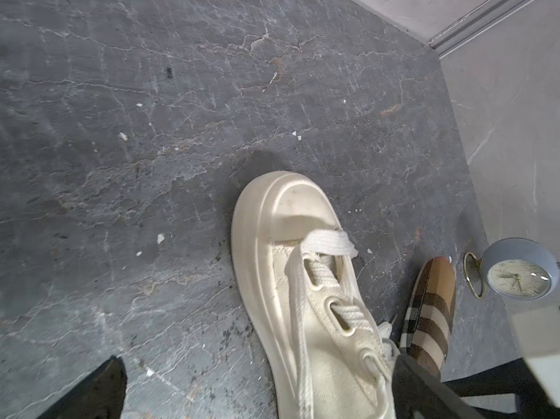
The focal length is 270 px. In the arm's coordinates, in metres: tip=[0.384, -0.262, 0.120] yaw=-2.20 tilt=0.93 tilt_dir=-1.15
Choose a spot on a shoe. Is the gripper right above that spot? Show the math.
Shoe: at (293, 249)
Spot straight below the gripper: (170, 347)
Gap right in the image ~ 0.063 m
Gap up in the image ~ 0.060 m
Image right, in the arm's axes = (cos(yaw), sin(yaw)) = (cos(-2.20), sin(-2.20)) = (-0.589, -0.808)
Image up, in the arm's axes = (-sin(yaw), cos(yaw)) = (0.808, -0.589)
Move = gap right * image right + gap up * image up = 0.063 * (-0.589, -0.808) + 0.060 * (0.808, -0.589) = (0.011, -0.086) m
New position = tip + move = (0.384, -0.262) + (0.011, -0.086) = (0.395, -0.348) m
Distance to move = sqrt(0.011**2 + (-0.086)**2) = 0.087 m
Lined up (within 0.02 m)? 0.087 >= 0.02, so no
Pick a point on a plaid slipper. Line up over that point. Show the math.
Plaid slipper: at (425, 333)
Spot straight below the gripper: (170, 347)
Gap right in the image ~ 0.261 m
Gap up in the image ~ 0.000 m
Image right, in the arm's axes = (cos(yaw), sin(yaw)) = (cos(-2.20), sin(-2.20)) = (-0.589, -0.808)
Image up, in the arm's axes = (-sin(yaw), cos(yaw)) = (0.808, -0.589)
Move = gap right * image right + gap up * image up = 0.261 * (-0.589, -0.808) + 0.000 * (0.808, -0.589) = (-0.154, -0.211) m
New position = tip + move = (0.384, -0.262) + (-0.154, -0.211) = (0.230, -0.473) m
Distance to move = sqrt((-0.154)**2 + (-0.211)**2) = 0.261 m
Lined up before moving (within 0.02 m)? 0.261 >= 0.02, so no
